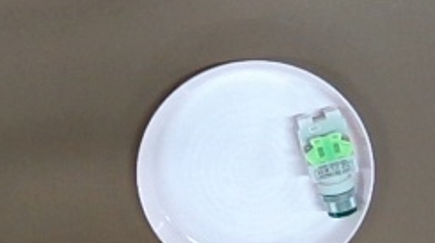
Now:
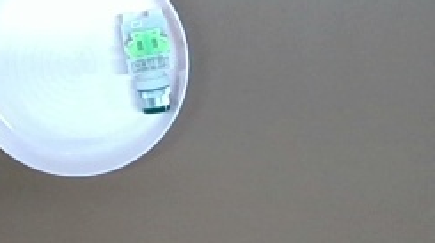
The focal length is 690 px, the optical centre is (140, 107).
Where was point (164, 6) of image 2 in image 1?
[341, 105]
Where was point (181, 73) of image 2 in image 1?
[366, 172]
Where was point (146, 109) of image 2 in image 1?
[331, 212]
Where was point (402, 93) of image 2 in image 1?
out of view
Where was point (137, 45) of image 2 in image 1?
[318, 151]
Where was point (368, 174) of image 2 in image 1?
out of view
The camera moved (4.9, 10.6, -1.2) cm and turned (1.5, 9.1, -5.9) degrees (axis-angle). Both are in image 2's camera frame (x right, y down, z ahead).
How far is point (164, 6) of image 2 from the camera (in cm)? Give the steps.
Match in image 1: (341, 105)
Lens distortion: small
Corrected for the turn = (341, 105) rotated by (-1.5, -9.1, 5.9) degrees = (225, 137)
Shift in y = 137 - 6 = 131 px
Pixels from centre = 137 - 107 = 30 px
Depth = (focal length * move down - pixels from centre * move ahead) / shift = (690 * 10.6 - 30 * (-1.2)) / 131 = (7314 - (-36)) / 131 = 7350 / 131 = 56.1 cm
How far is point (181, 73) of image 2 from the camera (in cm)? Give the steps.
Match in image 1: (366, 172)
Lens distortion: small
Corrected for the turn = (366, 172) rotated by (-1.5, -9.1, 5.9) degrees = (242, 204)
Shift in y = 204 - 73 = 131 px
Pixels from centre = 204 - 107 = 97 px
Depth = (focal length * move down - pixels from centre * move ahead) / shift = (690 * 10.6 - 97 * (-1.2)) / 131 = (7314 - (-116.4)) / 131 = 7430.4 / 131 = 56.7 cm
